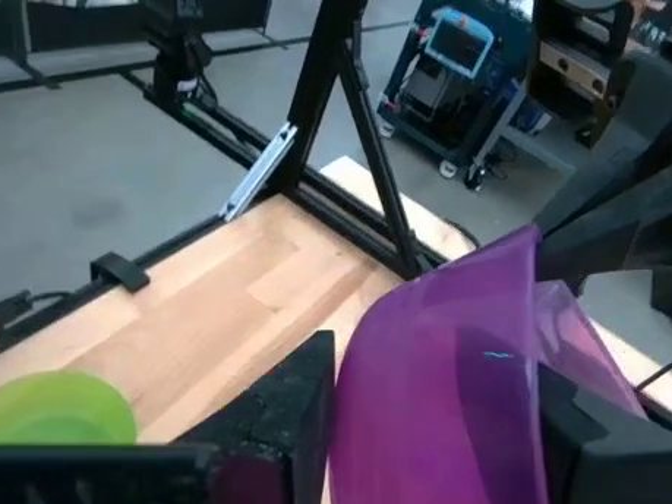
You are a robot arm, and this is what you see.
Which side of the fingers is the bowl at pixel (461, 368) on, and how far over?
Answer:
Right: 0.009 meters
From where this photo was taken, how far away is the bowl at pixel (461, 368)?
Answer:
0.080 meters
